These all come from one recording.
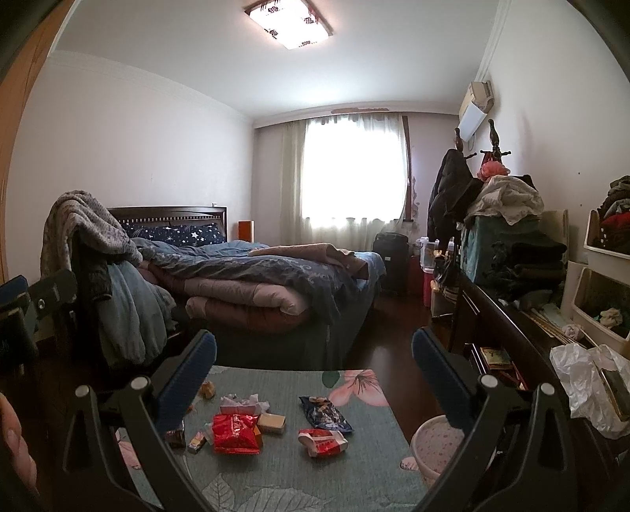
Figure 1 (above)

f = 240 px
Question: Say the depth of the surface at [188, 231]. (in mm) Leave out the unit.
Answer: 2258

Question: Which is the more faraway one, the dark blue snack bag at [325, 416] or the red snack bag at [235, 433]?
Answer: dark blue snack bag

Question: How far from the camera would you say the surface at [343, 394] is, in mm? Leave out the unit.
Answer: 507

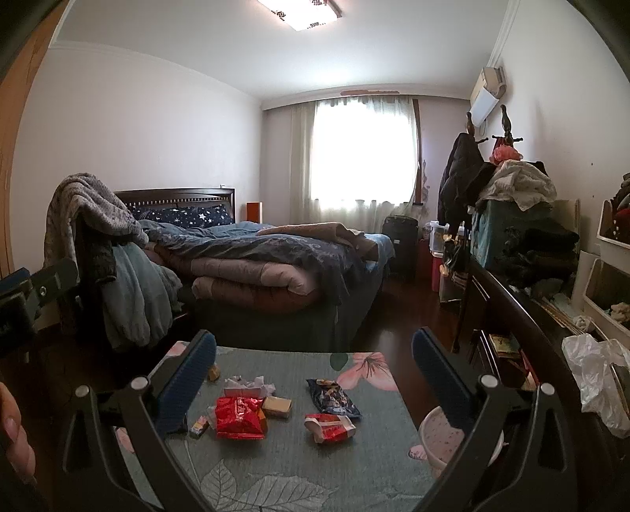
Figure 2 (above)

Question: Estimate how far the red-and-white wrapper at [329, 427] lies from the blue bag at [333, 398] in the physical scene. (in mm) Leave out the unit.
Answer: 97

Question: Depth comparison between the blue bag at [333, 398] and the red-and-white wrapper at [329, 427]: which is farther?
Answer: blue bag

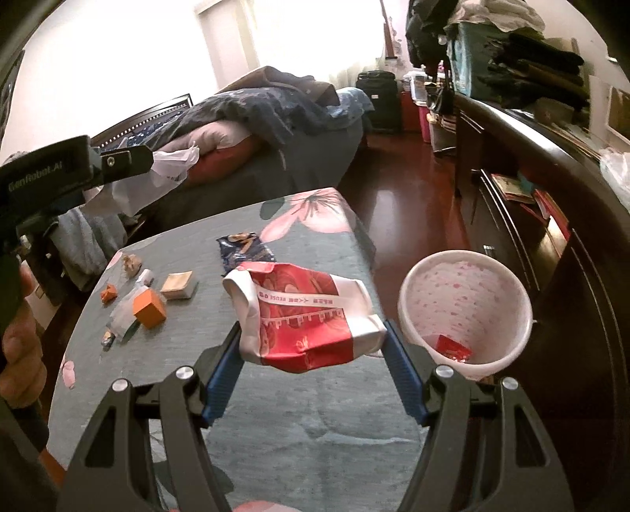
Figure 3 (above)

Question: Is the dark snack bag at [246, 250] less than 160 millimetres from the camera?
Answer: Nope.

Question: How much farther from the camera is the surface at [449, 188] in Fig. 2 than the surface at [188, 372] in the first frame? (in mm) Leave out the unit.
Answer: 1334

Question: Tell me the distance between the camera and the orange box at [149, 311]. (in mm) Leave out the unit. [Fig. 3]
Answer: 258

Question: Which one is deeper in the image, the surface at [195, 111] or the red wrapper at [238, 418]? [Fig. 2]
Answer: surface at [195, 111]

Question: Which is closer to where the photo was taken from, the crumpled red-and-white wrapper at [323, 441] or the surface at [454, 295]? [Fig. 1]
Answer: crumpled red-and-white wrapper at [323, 441]

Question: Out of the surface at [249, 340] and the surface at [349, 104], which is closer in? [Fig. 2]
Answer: surface at [249, 340]

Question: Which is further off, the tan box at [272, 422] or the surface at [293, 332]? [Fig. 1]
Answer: surface at [293, 332]

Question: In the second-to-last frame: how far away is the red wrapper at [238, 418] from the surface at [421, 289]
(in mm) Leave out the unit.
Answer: 2630

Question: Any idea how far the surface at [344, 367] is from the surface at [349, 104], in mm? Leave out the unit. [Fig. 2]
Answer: 3536

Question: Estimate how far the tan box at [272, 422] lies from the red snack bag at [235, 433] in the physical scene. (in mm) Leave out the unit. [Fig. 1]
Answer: 92

